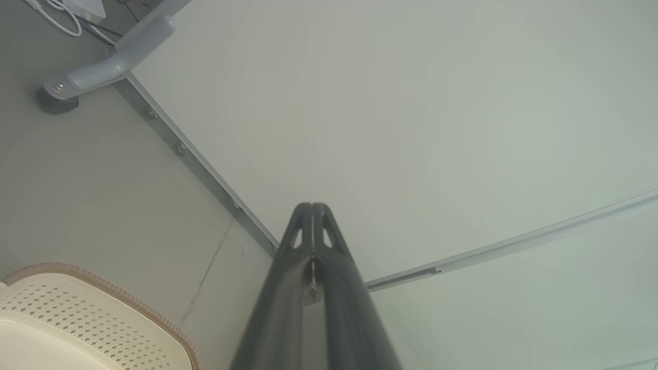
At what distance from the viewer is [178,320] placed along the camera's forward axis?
0.564 meters

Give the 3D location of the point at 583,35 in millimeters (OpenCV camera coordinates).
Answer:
(450, -263, 477)

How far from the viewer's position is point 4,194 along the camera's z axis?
1.211ft

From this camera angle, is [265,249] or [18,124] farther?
[265,249]

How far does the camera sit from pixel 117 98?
61.1cm

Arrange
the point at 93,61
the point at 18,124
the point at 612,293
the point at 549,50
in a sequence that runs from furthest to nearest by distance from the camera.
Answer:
1. the point at 612,293
2. the point at 93,61
3. the point at 549,50
4. the point at 18,124

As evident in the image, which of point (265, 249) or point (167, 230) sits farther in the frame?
point (265, 249)

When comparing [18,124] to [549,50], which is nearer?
[18,124]

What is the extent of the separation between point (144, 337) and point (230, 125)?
1.456 feet

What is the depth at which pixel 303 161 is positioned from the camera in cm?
69.9

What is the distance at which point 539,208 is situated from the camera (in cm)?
74.4

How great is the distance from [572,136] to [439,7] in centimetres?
41.1

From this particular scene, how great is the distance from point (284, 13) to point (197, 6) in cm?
16.7

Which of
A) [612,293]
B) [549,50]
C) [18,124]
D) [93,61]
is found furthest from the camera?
[612,293]

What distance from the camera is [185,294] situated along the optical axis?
23.69 inches

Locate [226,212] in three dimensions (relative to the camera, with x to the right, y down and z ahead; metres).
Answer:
(-0.309, 0.083, 0.828)

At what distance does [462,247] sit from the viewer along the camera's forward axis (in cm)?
86.2

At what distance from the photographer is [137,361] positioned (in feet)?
1.331

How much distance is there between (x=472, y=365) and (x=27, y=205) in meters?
1.466

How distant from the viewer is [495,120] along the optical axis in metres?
0.600

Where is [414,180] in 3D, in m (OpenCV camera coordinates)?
(0.215, -0.011, 0.719)

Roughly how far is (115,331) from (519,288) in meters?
1.054

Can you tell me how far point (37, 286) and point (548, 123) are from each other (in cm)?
89.3
